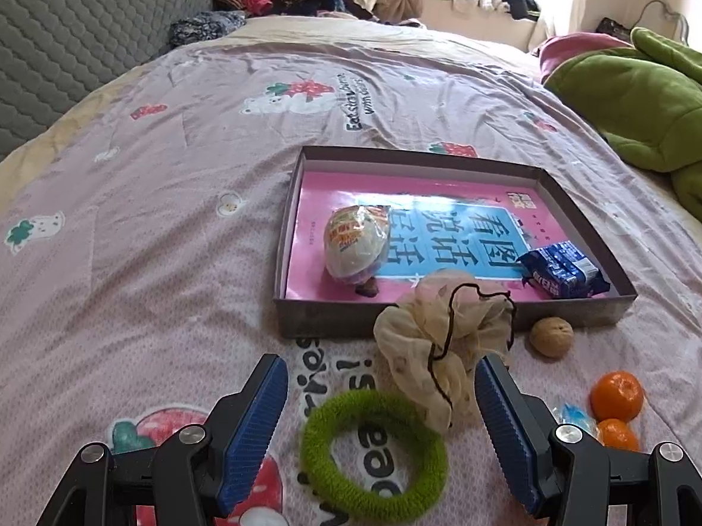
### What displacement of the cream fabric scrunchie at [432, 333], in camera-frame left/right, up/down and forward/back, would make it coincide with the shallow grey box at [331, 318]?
left: 5.9 centimeters; up: 0.2 centimeters; forward: 4.4 centimeters

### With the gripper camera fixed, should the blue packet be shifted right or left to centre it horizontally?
left

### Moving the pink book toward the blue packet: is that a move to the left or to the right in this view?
right

